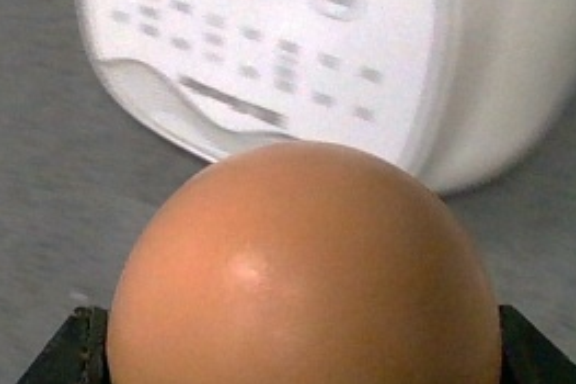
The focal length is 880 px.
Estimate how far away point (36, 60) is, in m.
0.46
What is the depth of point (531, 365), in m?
0.09
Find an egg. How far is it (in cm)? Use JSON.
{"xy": [305, 347], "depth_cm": 7.7}
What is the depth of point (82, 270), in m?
0.35
